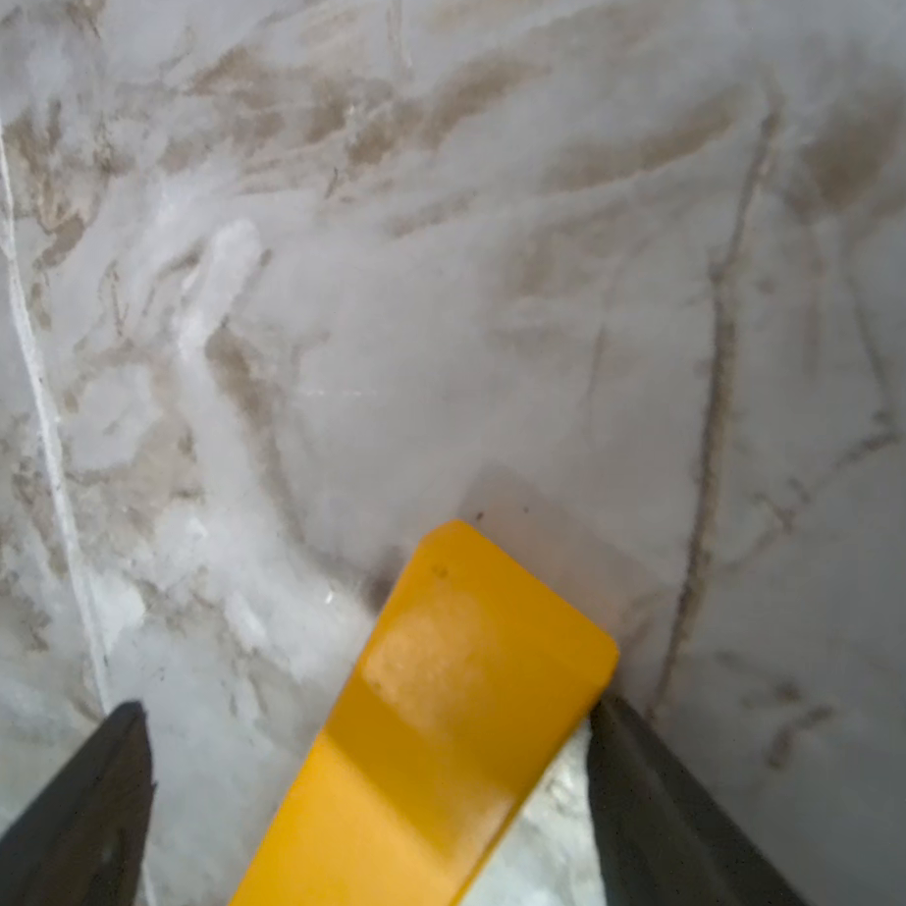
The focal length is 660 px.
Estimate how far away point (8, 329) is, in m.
0.165
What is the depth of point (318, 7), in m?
0.118
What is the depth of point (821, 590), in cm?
8.3
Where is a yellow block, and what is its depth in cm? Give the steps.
Position in the image: (481, 672)
Edges: (322, 730), (498, 836)
Apparent size = √((498 − 322)² + (836 − 730)²) = 205 px
Physical size ≈ 2.8 cm
Depth = focal length × physical size ÷ apparent size = 660 × 2.8 ÷ 205 = 9.0 cm
